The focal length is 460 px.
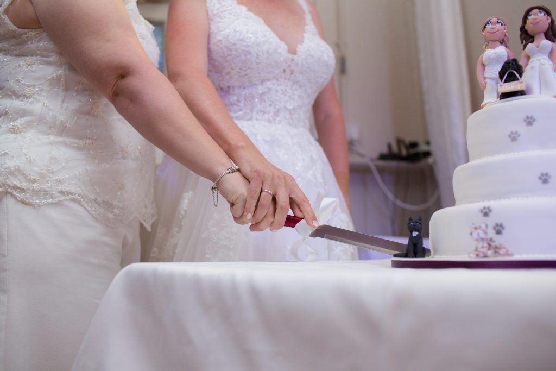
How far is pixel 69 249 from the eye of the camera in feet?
2.90

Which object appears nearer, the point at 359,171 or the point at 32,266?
the point at 32,266

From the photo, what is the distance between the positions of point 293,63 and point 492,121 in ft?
2.33

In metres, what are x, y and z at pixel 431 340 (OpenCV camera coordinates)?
(0.13, 0.13, 0.38)

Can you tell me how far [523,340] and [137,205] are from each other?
0.87m

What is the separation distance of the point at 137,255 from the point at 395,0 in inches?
103

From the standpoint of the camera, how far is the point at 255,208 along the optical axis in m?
0.82

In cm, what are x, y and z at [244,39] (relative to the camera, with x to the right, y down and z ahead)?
(-9, -38, 121)

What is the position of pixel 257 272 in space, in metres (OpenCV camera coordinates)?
(-0.02, 0.08, 0.45)

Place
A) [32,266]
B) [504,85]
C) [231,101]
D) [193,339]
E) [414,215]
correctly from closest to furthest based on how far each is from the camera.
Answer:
[193,339] < [504,85] < [32,266] < [231,101] < [414,215]

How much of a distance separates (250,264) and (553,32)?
599 mm

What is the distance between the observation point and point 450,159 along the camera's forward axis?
2.38 m

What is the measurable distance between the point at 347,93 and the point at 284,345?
8.69 ft

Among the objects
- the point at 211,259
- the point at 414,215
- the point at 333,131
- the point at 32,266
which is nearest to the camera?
the point at 32,266

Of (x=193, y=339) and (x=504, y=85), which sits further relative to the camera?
(x=504, y=85)

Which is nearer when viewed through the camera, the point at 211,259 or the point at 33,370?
the point at 33,370

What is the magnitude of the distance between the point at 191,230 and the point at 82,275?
0.30 meters

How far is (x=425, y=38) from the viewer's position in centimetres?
267

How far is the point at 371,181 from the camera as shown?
114 inches

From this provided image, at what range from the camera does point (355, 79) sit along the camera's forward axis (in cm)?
296

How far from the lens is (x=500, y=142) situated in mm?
666

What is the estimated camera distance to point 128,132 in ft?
3.49

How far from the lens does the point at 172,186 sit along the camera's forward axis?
1296 millimetres
